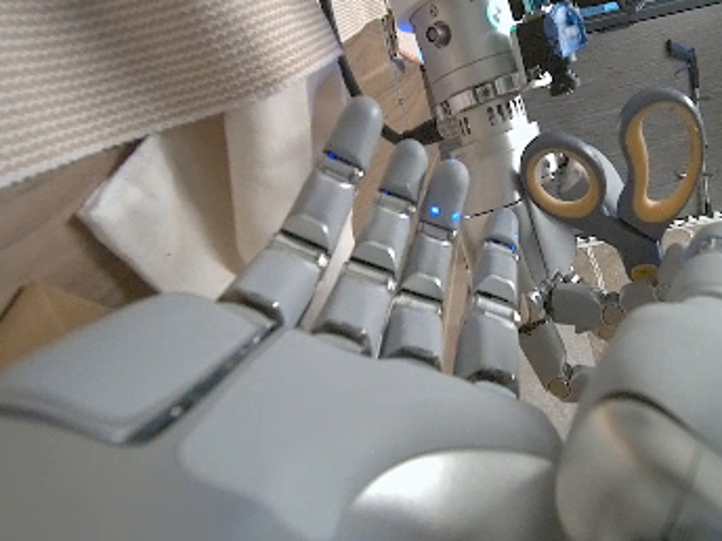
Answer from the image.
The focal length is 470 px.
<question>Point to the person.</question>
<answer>I can't find the person in this picture.</answer>
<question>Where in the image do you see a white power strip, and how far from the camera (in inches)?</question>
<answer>No white power strip in view, so I can't say.</answer>
<question>Find the scissors. Give the pixel, then the depth in inches.</question>
<answer>column 639, row 170, 8.2 inches</answer>
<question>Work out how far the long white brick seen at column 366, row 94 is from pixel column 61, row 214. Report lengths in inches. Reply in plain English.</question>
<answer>There isn't a long white brick in this view.</answer>
